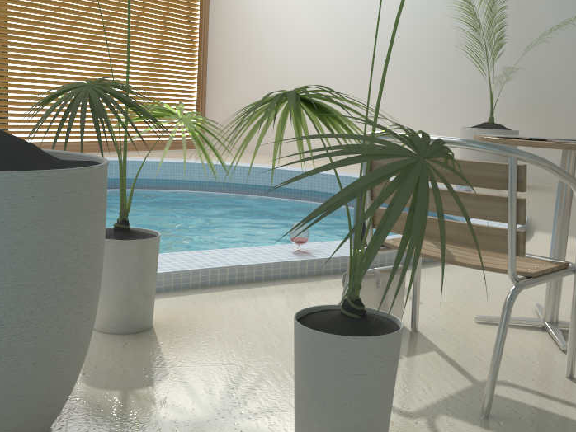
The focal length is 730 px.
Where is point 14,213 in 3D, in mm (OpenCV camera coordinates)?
(-508, -5, 1374)

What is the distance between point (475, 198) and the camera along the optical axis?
201 centimetres

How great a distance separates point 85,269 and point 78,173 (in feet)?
0.69

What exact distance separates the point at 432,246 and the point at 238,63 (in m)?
9.21

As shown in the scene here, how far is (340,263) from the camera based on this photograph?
11.6 feet

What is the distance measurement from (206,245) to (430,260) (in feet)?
6.48

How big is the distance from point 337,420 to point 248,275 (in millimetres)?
1736

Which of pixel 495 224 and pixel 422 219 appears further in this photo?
pixel 495 224

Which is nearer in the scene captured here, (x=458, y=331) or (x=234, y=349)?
(x=234, y=349)

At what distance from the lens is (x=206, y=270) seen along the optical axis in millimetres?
3142

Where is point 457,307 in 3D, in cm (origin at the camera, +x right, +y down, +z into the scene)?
(71, 38, 303)

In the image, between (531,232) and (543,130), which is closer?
(531,232)

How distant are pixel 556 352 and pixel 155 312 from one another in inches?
57.1

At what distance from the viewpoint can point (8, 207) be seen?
136 centimetres

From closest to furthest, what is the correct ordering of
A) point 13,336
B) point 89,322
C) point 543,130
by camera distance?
point 13,336
point 89,322
point 543,130

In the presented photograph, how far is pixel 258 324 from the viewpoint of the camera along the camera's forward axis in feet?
8.72

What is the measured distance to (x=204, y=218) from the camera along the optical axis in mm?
6563

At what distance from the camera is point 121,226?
8.19ft

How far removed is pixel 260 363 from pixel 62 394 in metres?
0.77

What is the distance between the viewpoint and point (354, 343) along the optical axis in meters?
1.52

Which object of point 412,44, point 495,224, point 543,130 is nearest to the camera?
point 495,224

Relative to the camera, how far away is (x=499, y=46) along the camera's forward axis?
834cm

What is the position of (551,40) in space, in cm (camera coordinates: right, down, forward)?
(318, -211, 875)
